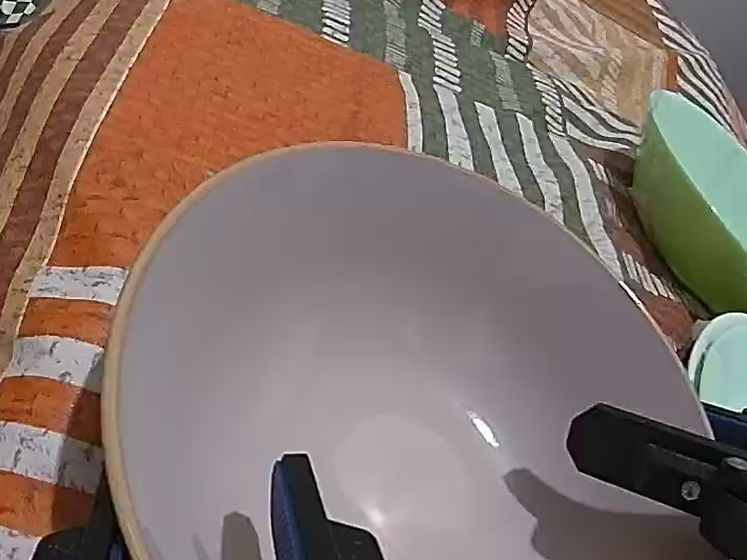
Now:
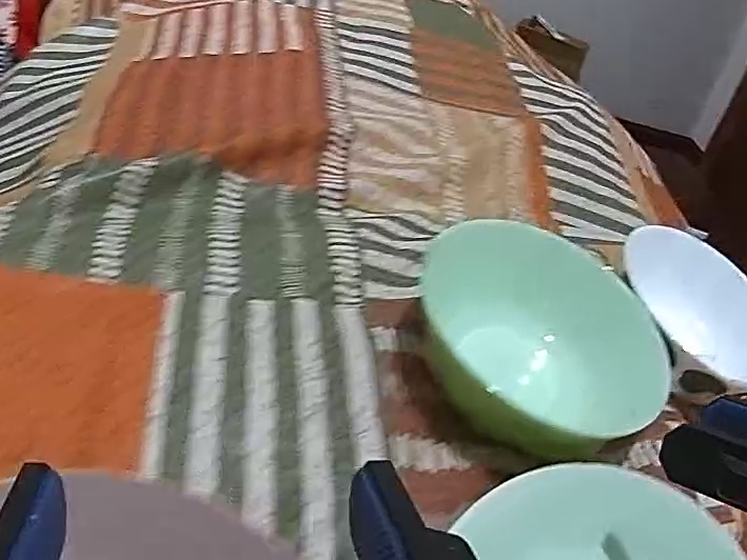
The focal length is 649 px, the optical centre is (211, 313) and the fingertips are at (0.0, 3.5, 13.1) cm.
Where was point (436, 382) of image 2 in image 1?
[644, 221]
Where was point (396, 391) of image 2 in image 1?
[616, 216]
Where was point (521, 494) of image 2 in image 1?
[734, 327]
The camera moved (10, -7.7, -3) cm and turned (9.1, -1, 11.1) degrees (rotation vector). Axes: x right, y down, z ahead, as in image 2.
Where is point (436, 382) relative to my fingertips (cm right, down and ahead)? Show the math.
In image 1: (644, 221)
Lens distortion: too large to triangulate
Depth ≈ 30.3 cm
Right of the camera ≈ 11.0 cm
Down from the camera ≈ 3.4 cm
Offset = (right, down, depth) - fingertips = (11.0, 3.4, 30.3) - (0.0, 3.5, 13.1) = (11.0, -0.1, 17.2) cm
Is that point where the fingertips would close? no
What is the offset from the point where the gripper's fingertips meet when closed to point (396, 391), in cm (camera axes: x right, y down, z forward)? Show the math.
In image 1: (616, 216)
Lens distortion: too large to triangulate
Depth ≈ 29.7 cm
Right of the camera ≈ 8.8 cm
Down from the camera ≈ 3.7 cm
Offset = (right, down, depth) - fingertips = (8.8, 3.7, 29.7) - (0.0, 3.5, 13.1) = (8.8, 0.2, 16.6) cm
Is that point where the fingertips would close? no
